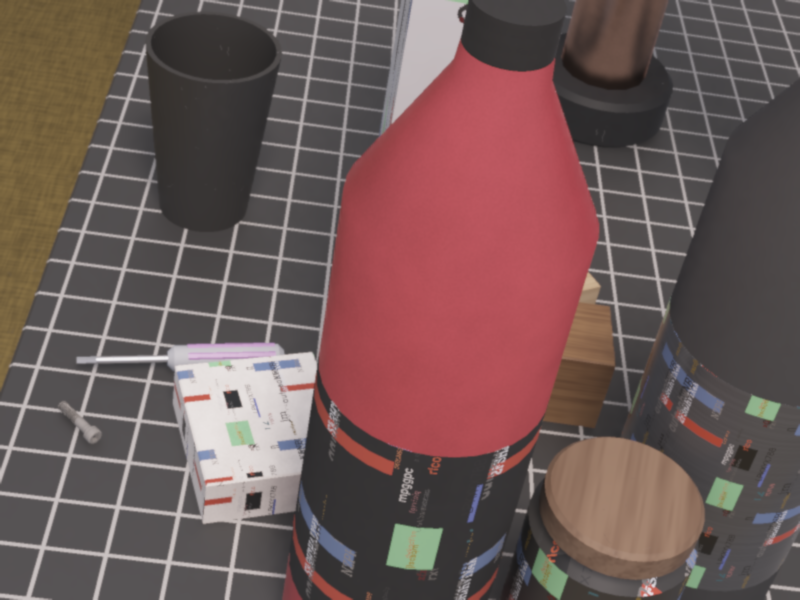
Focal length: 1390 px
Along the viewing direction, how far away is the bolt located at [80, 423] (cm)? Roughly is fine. ~68 cm
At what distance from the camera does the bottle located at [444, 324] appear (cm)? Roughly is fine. ~45 cm
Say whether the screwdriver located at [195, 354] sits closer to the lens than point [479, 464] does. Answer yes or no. no
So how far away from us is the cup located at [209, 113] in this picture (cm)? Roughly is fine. ~75 cm
